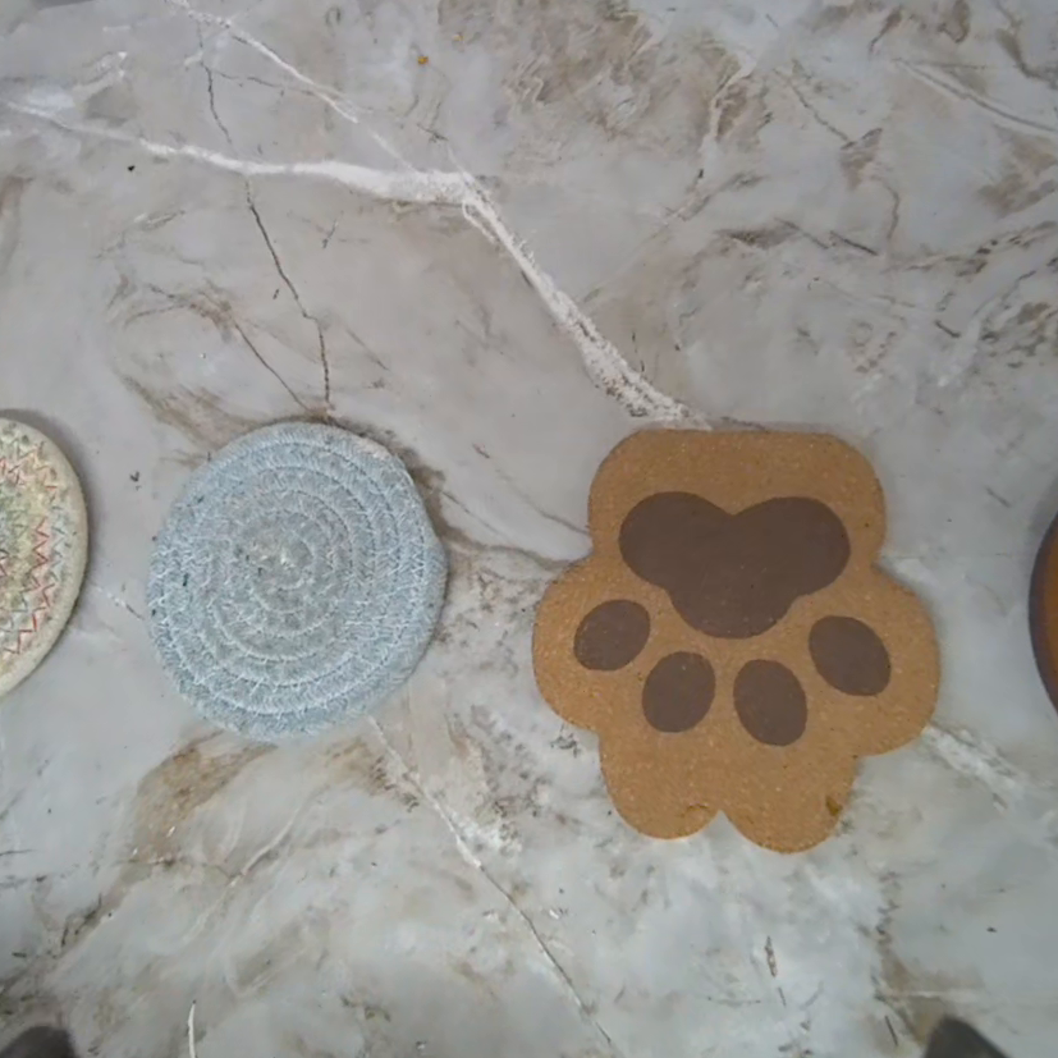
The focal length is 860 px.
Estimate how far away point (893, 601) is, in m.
0.255
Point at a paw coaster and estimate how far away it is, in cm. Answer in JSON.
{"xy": [733, 646], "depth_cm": 26.0}
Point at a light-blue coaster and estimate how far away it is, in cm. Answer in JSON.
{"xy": [298, 572], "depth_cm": 29.3}
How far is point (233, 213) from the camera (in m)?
0.344
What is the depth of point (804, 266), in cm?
29.2
